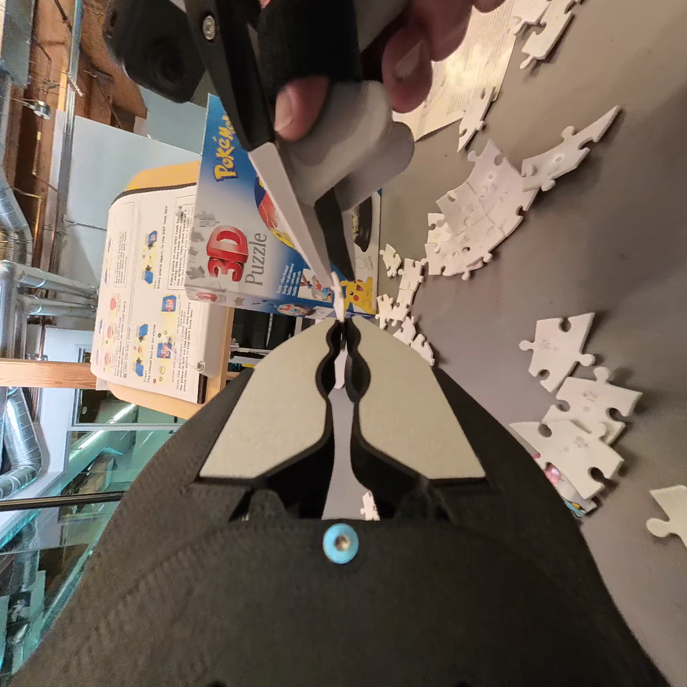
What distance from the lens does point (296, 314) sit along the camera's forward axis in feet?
1.060

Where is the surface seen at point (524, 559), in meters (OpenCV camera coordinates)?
(0.031, 0.037, 0.050)

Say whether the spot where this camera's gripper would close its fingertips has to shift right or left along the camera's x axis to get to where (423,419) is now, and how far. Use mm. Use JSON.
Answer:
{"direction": "right", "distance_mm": 21}

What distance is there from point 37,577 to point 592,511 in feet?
19.489

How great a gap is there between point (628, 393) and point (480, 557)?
111 millimetres

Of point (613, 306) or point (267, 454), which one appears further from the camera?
point (613, 306)

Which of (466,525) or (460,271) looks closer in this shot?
(466,525)

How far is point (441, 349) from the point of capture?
22.1 cm

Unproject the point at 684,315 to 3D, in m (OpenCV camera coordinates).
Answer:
(0.123, -0.010, 0.104)

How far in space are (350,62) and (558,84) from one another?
0.130m

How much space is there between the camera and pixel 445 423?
76 millimetres

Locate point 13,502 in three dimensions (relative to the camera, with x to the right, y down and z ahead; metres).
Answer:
(-1.518, 0.729, 1.324)

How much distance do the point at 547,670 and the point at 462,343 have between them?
0.588 feet

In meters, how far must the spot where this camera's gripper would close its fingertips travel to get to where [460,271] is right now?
0.113

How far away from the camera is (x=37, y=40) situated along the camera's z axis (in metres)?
3.029

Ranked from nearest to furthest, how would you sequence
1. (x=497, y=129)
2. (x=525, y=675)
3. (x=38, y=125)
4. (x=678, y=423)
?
1. (x=525, y=675)
2. (x=678, y=423)
3. (x=497, y=129)
4. (x=38, y=125)

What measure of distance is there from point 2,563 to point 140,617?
511.5 cm

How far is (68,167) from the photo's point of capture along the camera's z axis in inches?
138.72

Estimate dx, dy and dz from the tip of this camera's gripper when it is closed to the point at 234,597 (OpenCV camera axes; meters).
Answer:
(-0.017, 0.048, -0.100)

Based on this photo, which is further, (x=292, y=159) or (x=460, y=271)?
(x=460, y=271)

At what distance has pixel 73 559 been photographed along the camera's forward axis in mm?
4045

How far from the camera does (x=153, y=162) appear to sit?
3898 mm

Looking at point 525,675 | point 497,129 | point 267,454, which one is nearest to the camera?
point 525,675

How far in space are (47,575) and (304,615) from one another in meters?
6.168

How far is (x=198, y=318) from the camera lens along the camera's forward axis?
1.209 ft

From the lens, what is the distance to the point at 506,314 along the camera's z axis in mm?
171

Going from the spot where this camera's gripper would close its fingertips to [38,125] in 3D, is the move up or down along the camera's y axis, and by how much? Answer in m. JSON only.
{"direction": "up", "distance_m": 2.380}
